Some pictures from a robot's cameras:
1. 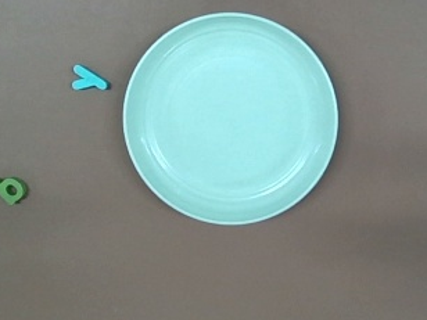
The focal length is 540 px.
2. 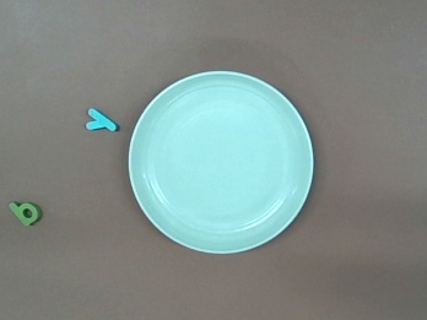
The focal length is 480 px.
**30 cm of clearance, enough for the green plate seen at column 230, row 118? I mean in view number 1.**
Yes

